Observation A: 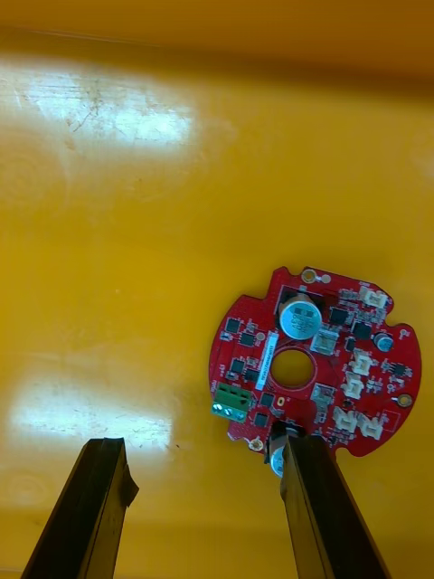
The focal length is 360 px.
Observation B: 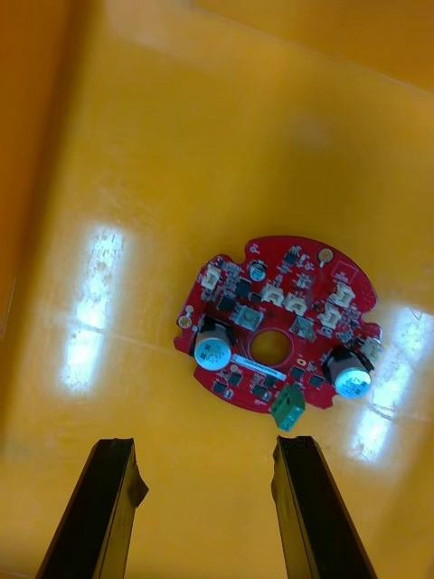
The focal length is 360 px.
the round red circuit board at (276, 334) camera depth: 16.8 centimetres.
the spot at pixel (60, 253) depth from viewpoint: 16.3 centimetres.
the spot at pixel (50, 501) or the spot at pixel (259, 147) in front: The spot at pixel (259, 147).
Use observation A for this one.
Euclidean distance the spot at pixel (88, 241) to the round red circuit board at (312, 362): 11.0 centimetres.
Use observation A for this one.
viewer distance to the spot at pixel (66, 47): 13.4 centimetres.
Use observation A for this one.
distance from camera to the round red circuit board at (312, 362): 15.5 centimetres.
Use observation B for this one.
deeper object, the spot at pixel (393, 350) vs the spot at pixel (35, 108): The spot at pixel (393, 350).
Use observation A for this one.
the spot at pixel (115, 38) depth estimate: 13.2 centimetres.
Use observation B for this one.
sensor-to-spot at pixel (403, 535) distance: 20.1 centimetres.
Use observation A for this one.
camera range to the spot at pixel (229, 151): 14.3 centimetres.
